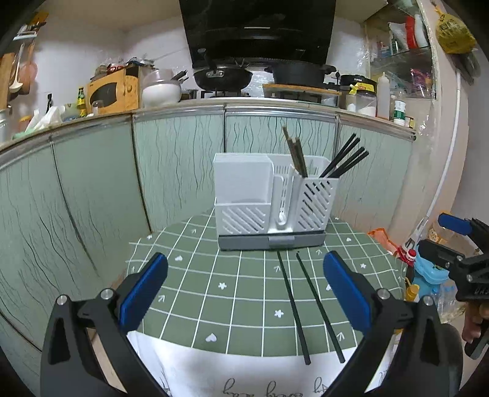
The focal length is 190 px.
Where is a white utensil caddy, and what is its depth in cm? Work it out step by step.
Position in the image: (289, 215)
Endpoints: (215, 201), (333, 201)
Size in pixels = 333 − 215 = 118 px
Actual size ≈ 23.8 cm
Distance from the camera = focal length × actual size / size in pixels = 190 × 23.8 / 118 = 38.3 cm
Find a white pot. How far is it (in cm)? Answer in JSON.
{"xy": [167, 92], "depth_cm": 66.3}
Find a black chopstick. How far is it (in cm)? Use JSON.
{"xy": [313, 290], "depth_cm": 29.1}
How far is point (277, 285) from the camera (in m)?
0.31
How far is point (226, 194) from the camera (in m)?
0.36
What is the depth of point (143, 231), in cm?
92.3
